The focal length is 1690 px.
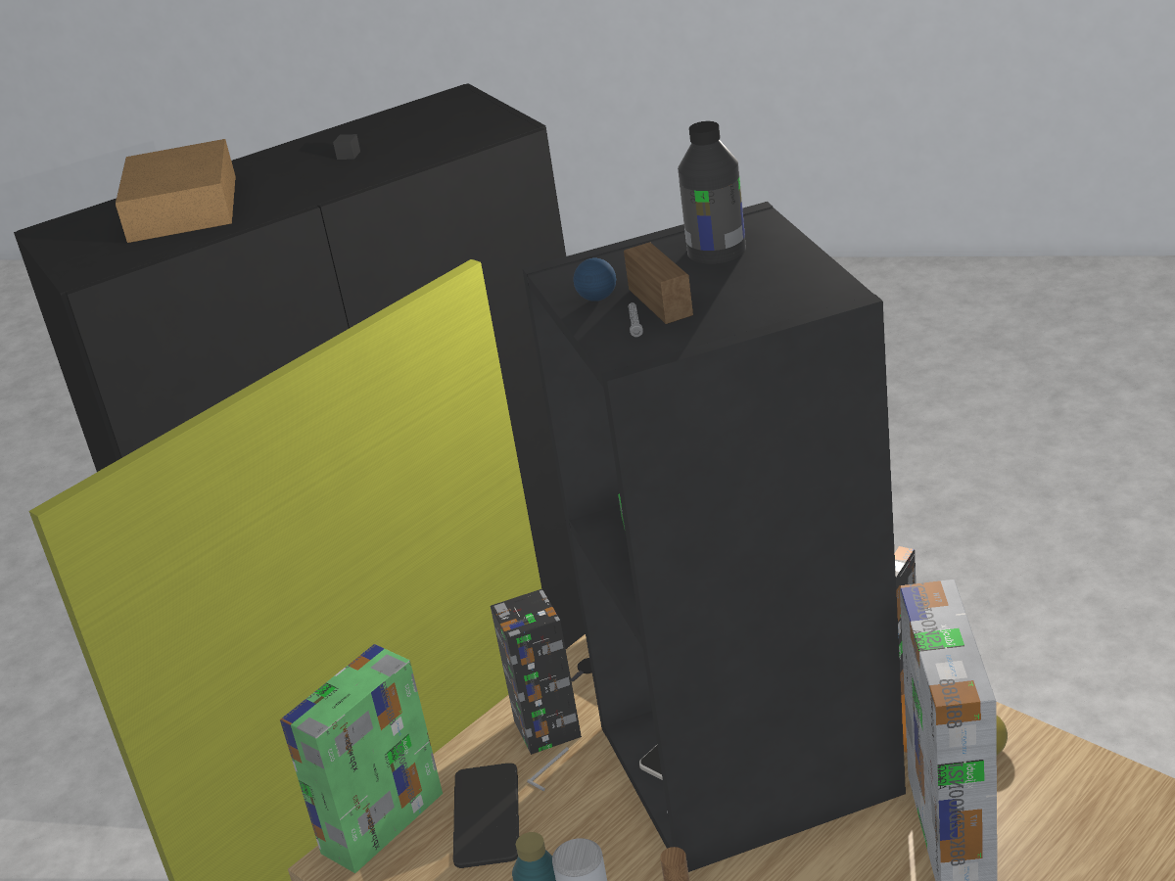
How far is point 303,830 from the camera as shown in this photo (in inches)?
96.47

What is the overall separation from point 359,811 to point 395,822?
70 millimetres

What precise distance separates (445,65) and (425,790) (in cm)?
334.2

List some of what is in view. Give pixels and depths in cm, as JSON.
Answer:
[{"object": "ball", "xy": [594, 279], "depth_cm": 166.3}, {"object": "bolt", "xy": [634, 321], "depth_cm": 162.4}]

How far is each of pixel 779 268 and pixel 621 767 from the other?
0.692 m

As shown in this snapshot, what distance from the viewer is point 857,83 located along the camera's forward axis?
4699mm

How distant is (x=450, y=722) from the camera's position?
2.625m

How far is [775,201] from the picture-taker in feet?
16.275

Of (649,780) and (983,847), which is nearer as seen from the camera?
(983,847)

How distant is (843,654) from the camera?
1816 millimetres

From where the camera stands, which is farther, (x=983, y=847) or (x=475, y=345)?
(x=475, y=345)

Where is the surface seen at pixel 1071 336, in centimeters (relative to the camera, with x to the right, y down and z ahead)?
(127.6, -27.5, 444.7)

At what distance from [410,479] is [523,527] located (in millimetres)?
273

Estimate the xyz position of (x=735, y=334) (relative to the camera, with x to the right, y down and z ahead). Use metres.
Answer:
(0.140, -0.100, 1.596)

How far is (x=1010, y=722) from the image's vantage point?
2.030 m

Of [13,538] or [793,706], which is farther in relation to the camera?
[13,538]

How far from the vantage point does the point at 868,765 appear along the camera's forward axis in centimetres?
191.1

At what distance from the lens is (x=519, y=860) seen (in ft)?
5.860
